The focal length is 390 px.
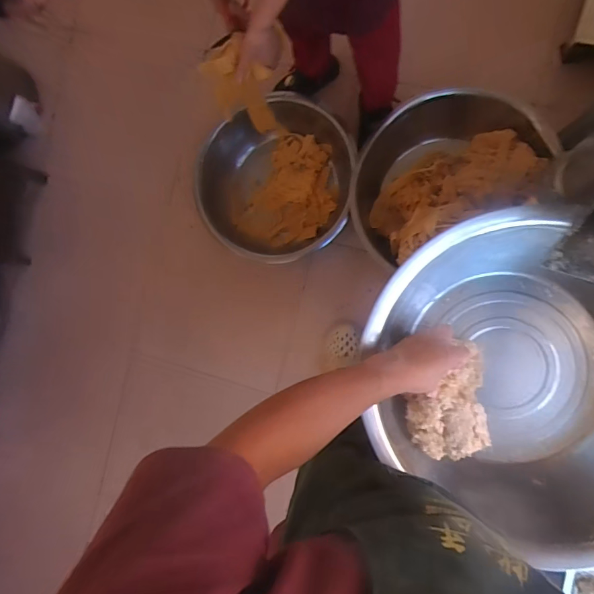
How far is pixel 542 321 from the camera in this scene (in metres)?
0.647

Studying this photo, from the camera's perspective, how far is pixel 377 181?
1.439 m

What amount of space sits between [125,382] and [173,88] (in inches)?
53.89

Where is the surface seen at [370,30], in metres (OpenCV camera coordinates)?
(0.199, -0.722, 1.061)

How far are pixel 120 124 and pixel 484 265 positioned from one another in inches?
66.72

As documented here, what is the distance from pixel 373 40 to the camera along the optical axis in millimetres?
1080

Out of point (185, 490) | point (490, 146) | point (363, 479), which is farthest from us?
point (490, 146)

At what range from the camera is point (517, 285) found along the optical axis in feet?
2.158

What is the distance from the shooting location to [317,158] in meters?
1.379

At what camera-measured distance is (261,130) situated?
109.0 centimetres

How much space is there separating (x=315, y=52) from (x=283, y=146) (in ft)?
1.032

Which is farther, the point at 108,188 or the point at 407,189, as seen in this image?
the point at 108,188

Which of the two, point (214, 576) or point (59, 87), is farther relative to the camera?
point (59, 87)

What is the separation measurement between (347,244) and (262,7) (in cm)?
84.2

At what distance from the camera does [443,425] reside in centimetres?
58.6

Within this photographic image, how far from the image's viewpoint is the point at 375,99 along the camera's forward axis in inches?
48.37

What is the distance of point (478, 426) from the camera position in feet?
1.899

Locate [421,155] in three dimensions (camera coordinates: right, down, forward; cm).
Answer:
(42.7, -48.5, 134.2)

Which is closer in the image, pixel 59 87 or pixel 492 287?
pixel 492 287

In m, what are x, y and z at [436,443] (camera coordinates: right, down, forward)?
(0.209, 0.220, 0.586)

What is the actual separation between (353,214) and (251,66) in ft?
1.844

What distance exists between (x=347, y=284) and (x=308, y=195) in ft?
1.169

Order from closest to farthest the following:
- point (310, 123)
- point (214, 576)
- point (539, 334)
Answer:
point (214, 576) → point (539, 334) → point (310, 123)
